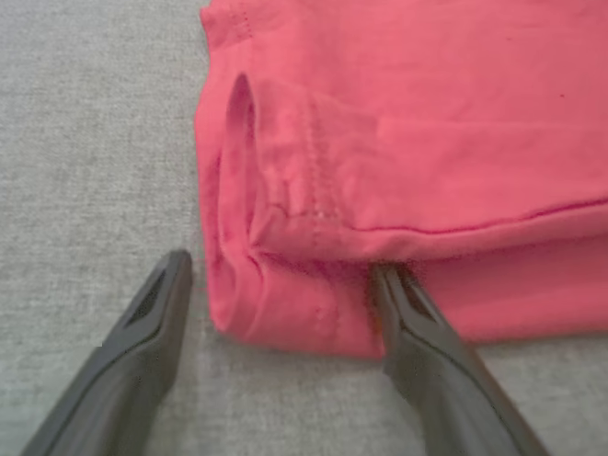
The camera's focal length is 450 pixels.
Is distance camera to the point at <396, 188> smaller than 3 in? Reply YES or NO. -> NO.
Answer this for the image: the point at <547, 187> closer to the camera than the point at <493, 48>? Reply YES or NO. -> YES.
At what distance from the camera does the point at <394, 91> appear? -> 6.0 in.
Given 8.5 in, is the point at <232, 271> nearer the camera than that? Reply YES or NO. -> YES.
